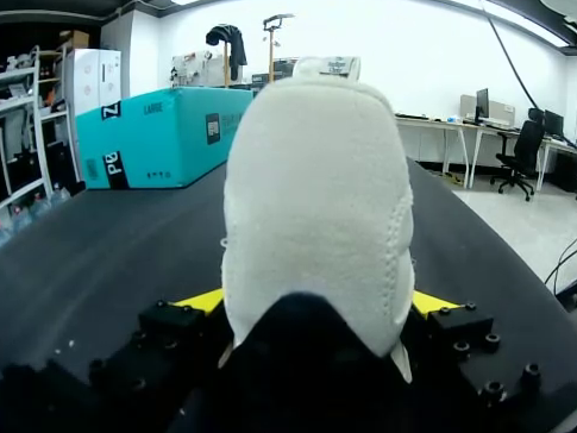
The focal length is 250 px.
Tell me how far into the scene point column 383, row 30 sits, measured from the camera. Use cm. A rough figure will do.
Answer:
Around 229 cm.
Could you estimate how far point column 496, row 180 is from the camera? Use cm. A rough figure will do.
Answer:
Around 247 cm.
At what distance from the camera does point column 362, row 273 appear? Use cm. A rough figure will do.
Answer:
Around 6 cm.
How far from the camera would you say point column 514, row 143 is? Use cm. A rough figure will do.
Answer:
Around 217 cm.
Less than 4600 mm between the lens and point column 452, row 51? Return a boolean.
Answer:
True
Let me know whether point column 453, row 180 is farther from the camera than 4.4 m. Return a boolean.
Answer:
False
